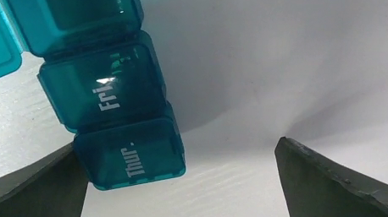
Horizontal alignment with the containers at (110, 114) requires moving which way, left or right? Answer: Pretty sure it's left.
